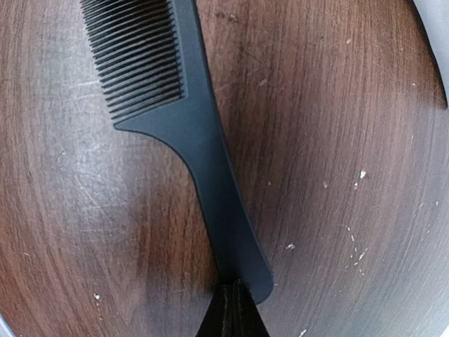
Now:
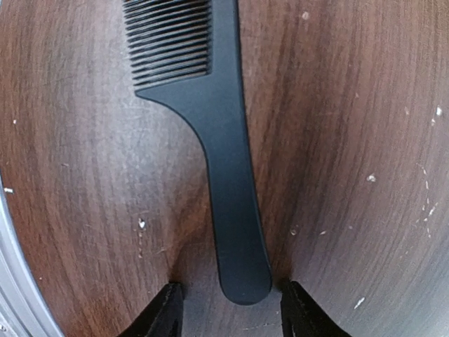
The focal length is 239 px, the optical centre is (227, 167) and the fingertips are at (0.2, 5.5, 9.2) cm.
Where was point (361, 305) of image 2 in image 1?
[305, 335]
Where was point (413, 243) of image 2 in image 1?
[346, 283]
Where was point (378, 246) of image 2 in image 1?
[308, 293]
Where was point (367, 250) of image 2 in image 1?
[298, 297]
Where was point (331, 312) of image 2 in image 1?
out of view
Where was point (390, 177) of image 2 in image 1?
[310, 242]
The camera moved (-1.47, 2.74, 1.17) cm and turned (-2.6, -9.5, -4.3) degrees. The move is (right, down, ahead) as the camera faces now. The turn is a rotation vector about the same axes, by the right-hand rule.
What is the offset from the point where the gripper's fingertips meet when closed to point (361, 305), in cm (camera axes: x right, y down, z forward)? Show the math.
Same point in image 1: (305, 335)
Lens distortion: too large to triangulate
Depth by eye ≈ 10.4 cm
Right of the camera ≈ 7.5 cm
Down from the camera ≈ 7.8 cm
From the fingertips = (right, down, depth) - fingertips = (7.5, 7.8, 10.4) - (0.2, 5.5, 9.2) = (7.3, 2.3, 1.2) cm
Would the fingertips close on that exact spot? no
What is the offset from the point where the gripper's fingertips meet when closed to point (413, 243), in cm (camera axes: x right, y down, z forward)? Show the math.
Same point in image 1: (346, 283)
Lens distortion: too large to triangulate
Depth by eye ≈ 9.1 cm
Right of the camera ≈ 9.4 cm
Down from the camera ≈ 3.9 cm
From the fingertips = (right, down, depth) - fingertips = (9.4, 3.9, 9.1) - (0.2, 5.5, 9.2) = (9.2, -1.6, -0.1) cm
Would the fingertips close on that exact spot? no
